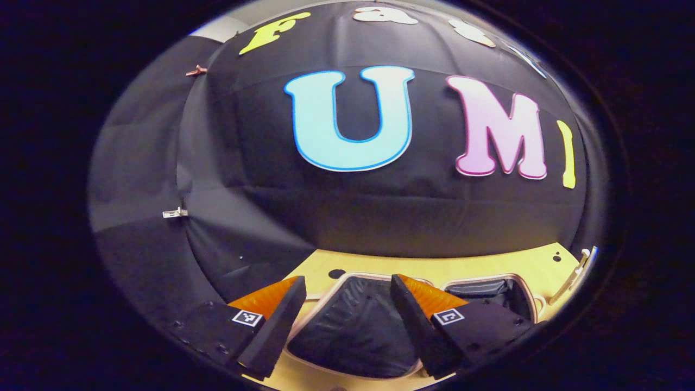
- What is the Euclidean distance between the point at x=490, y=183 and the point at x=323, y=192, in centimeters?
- 45.6 cm
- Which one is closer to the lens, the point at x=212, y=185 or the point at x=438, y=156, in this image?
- The point at x=438, y=156
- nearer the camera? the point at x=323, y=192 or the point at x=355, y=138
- The point at x=355, y=138
